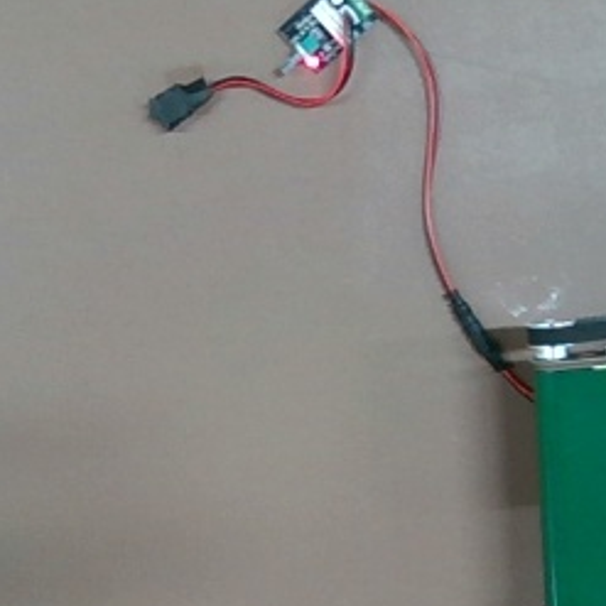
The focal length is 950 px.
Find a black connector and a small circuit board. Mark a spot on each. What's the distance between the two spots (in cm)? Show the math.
Black connector: pixel (175, 104), depth ≈ 57.0 cm
Small circuit board: pixel (327, 25), depth ≈ 56.7 cm
Offset in the image plane ≈ 10.2 cm
Depth offset = 57.0 − 56.7 = 0.3 cm
Straight-line distance = √(offset in the image plane² + depth offset²) = √(10.2² + 0.3²) = 10.2 cm
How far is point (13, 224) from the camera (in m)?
0.594
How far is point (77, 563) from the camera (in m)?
0.626
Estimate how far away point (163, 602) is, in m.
0.631
